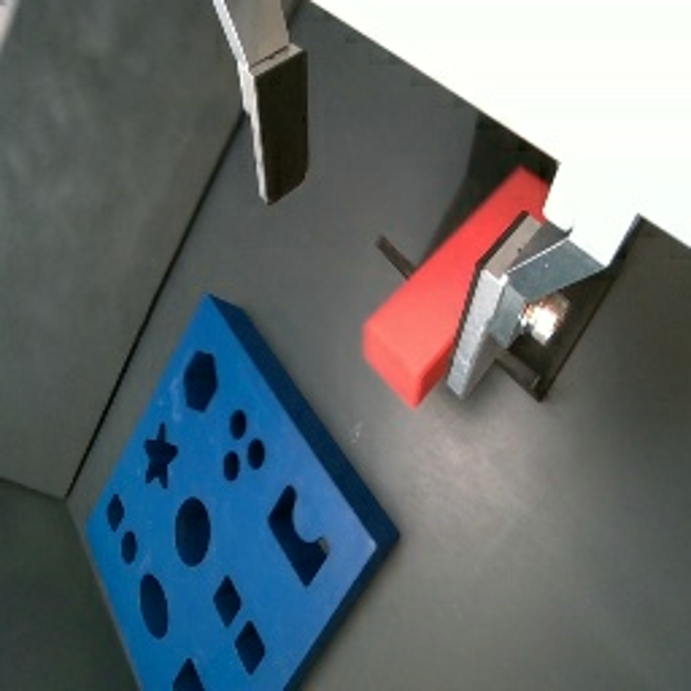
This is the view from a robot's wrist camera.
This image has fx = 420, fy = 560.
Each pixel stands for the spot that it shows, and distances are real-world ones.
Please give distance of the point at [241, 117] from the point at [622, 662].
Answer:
Around 484 millimeters.
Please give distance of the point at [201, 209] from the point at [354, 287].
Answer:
Around 214 millimeters.
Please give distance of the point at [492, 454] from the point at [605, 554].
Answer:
Around 81 millimeters.
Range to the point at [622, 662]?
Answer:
Around 254 millimeters.
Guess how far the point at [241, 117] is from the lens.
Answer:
Around 466 millimeters.
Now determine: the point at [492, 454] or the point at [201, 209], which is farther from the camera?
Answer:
The point at [201, 209].
